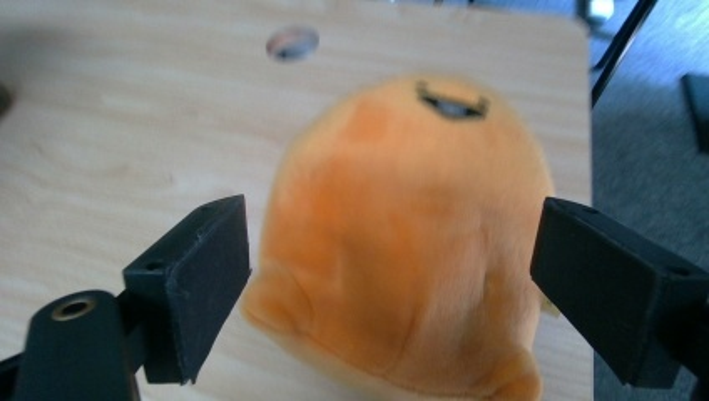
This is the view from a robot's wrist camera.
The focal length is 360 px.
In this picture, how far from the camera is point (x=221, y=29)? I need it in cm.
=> 35.6
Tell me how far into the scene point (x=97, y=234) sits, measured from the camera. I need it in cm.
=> 24.1
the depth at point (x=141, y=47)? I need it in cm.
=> 35.1
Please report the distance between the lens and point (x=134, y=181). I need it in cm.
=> 26.3
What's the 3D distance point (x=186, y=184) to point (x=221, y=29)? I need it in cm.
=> 18.7
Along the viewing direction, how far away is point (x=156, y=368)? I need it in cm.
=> 6.8
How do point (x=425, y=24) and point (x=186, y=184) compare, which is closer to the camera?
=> point (x=186, y=184)
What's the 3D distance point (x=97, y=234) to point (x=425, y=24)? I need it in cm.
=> 31.3
